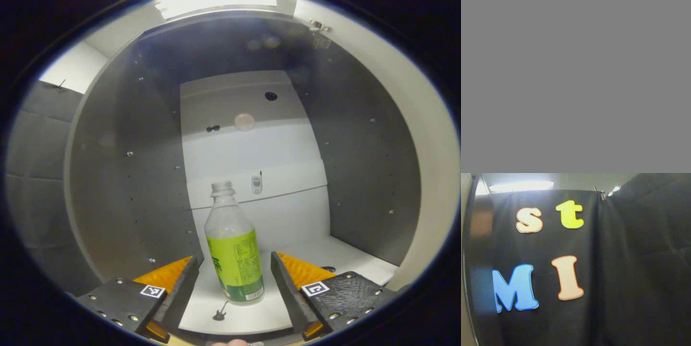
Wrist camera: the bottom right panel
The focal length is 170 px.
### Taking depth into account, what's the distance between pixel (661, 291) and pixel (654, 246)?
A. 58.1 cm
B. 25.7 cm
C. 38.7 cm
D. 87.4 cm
B

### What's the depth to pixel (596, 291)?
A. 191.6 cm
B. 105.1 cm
B

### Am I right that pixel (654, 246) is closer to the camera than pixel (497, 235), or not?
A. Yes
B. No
A

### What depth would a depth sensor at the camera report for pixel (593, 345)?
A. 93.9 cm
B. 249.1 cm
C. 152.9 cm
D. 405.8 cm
A

